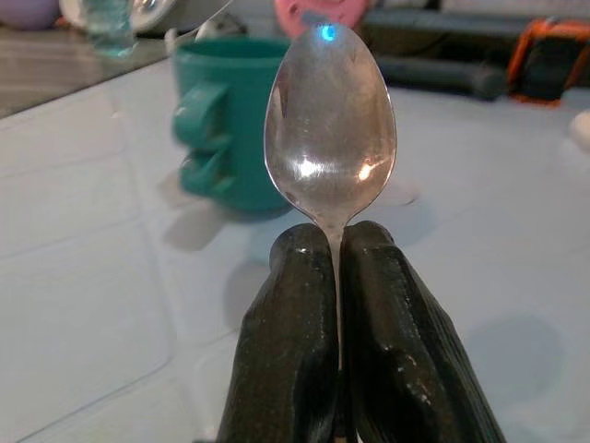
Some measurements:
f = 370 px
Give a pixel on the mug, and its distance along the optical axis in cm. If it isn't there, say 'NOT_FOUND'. (230,121), 17 centimeters
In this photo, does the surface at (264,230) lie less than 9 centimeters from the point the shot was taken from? No.
